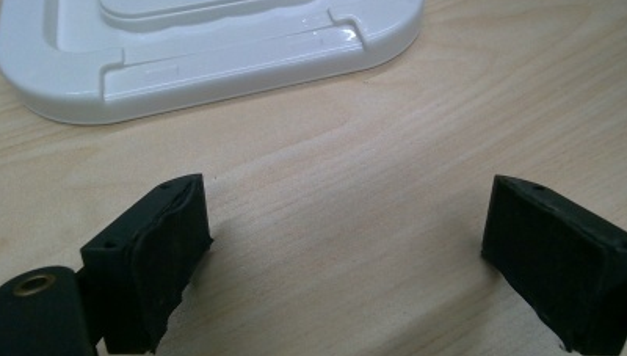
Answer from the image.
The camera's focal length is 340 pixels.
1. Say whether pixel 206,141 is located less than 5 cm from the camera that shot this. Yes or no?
no
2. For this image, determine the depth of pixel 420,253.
approx. 10.1 cm
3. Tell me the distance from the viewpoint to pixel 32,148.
approx. 12.0 cm
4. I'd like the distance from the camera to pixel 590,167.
approx. 11.4 cm
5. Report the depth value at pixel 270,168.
approx. 11.5 cm
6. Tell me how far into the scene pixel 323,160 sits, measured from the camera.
approx. 11.6 cm
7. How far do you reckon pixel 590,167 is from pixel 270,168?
approx. 10.9 cm
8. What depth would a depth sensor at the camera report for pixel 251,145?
approx. 11.9 cm
